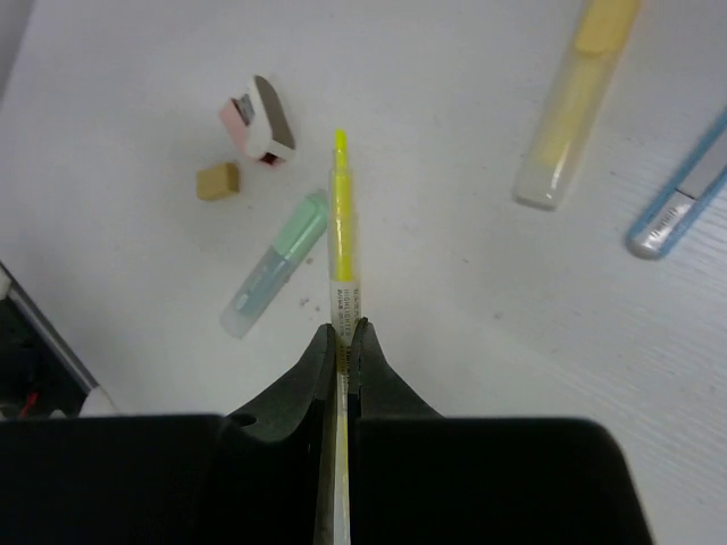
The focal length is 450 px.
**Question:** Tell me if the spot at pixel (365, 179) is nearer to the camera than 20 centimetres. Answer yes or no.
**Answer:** no

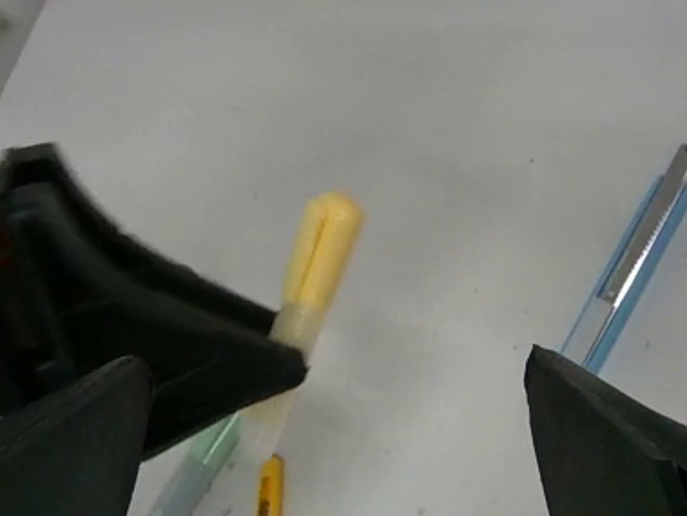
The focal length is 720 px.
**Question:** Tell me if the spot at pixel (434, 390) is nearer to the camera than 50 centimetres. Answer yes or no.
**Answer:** yes

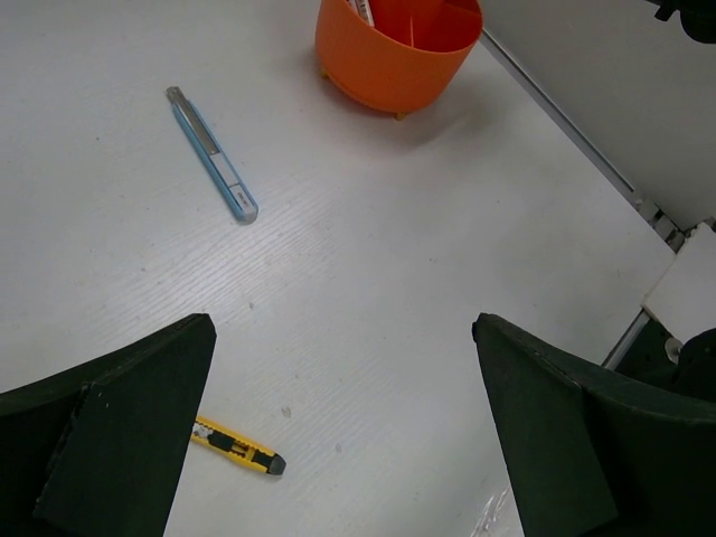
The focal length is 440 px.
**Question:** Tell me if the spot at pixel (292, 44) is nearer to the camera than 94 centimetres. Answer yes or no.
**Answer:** yes

